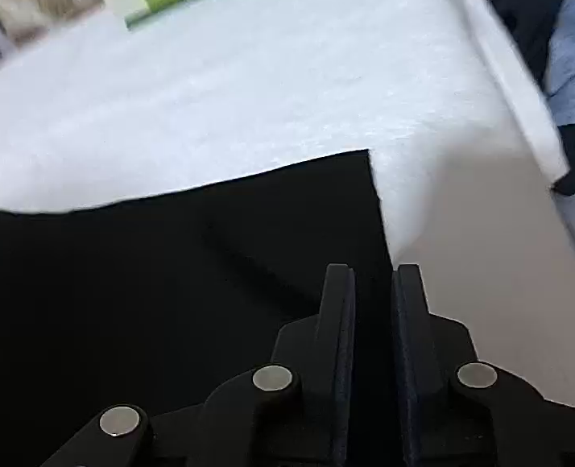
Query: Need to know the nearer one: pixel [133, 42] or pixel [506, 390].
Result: Pixel [506, 390].
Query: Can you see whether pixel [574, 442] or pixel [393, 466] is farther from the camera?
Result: Pixel [393, 466].
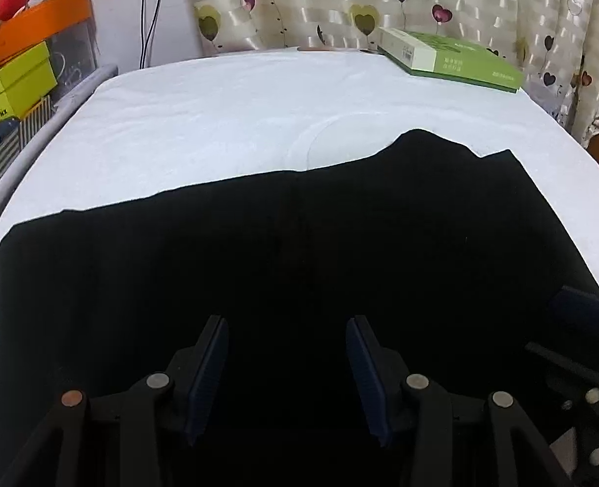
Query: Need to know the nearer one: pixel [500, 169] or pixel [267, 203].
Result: Pixel [267, 203].
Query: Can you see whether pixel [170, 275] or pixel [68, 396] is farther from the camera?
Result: Pixel [170, 275].
